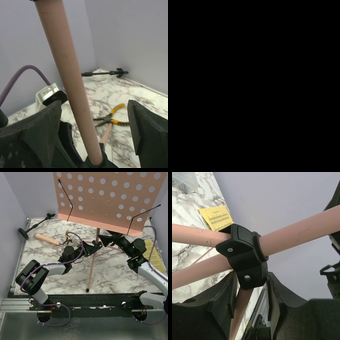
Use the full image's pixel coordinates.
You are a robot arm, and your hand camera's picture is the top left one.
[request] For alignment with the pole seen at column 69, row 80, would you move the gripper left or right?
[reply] Left
